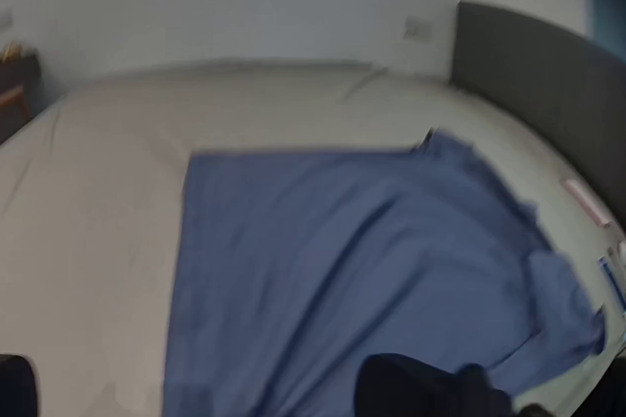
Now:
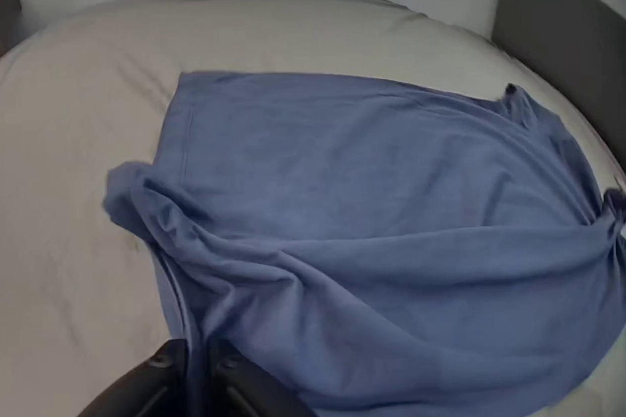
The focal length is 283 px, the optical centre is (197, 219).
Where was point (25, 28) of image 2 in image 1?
[47, 92]
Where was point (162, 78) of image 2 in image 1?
[176, 156]
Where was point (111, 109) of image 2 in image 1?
[148, 177]
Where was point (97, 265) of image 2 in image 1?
[157, 257]
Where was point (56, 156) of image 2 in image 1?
[119, 204]
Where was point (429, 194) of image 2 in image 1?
[330, 216]
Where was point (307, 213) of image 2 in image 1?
[258, 229]
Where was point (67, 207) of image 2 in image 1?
[134, 231]
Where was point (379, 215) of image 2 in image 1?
[296, 228]
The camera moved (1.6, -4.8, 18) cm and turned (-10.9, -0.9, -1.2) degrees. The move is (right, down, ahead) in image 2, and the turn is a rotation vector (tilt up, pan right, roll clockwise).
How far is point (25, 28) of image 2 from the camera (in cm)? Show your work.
Same point in image 1: (47, 92)
Lens distortion: too large to triangulate
Depth ≈ 101.2 cm
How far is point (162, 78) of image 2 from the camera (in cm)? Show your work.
Same point in image 1: (176, 156)
Lens distortion: too large to triangulate
Depth ≈ 30.3 cm
